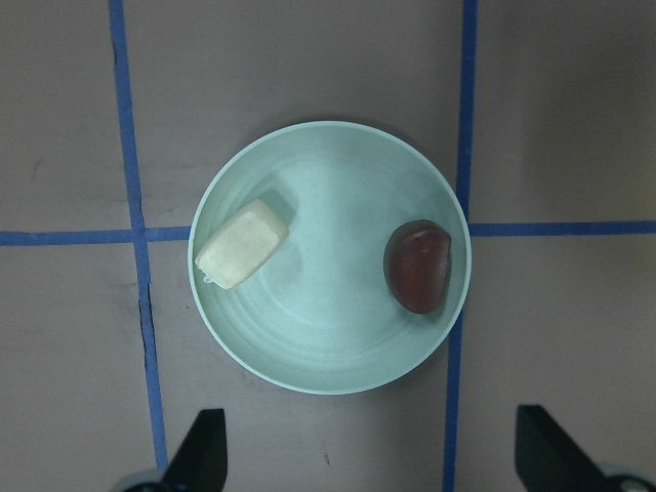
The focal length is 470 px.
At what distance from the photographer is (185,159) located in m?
0.344

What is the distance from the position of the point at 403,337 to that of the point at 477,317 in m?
0.061

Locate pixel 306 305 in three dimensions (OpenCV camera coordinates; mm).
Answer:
(-20, 47, 365)

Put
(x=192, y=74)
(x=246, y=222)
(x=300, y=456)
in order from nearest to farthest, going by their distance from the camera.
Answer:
(x=246, y=222) < (x=192, y=74) < (x=300, y=456)

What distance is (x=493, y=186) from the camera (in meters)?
0.349

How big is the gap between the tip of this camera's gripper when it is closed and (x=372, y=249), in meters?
0.204

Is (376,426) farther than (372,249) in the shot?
Yes

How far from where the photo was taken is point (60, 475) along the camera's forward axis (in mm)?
399

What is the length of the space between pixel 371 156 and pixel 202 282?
0.152m

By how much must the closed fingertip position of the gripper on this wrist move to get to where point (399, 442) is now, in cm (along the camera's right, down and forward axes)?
(4.4, 10.6, 23.4)

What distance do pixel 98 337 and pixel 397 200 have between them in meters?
0.256

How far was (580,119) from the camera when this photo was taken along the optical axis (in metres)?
0.339

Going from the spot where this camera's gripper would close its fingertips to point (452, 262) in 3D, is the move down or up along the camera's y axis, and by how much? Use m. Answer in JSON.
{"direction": "up", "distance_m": 0.046}

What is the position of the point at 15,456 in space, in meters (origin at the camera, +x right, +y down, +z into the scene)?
(-0.266, 0.178, 0.395)

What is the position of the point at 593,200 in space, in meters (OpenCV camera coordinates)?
(0.194, -0.033, 0.352)

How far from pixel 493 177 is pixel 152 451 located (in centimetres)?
35.1

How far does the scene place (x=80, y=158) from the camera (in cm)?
34.3

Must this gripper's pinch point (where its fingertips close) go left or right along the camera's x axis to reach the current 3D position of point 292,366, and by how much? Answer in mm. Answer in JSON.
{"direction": "left", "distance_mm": 43}

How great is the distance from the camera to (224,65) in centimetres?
33.0

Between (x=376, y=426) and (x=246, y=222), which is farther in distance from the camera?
(x=376, y=426)

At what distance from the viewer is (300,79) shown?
0.332 m

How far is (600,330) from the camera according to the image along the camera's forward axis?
37.4 centimetres

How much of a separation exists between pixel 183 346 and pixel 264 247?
12.4 cm

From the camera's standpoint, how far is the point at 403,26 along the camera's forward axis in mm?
325

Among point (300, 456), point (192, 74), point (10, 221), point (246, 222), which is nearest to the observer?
point (246, 222)

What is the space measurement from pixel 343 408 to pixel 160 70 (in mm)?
292

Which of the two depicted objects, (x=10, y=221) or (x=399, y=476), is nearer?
(x=10, y=221)
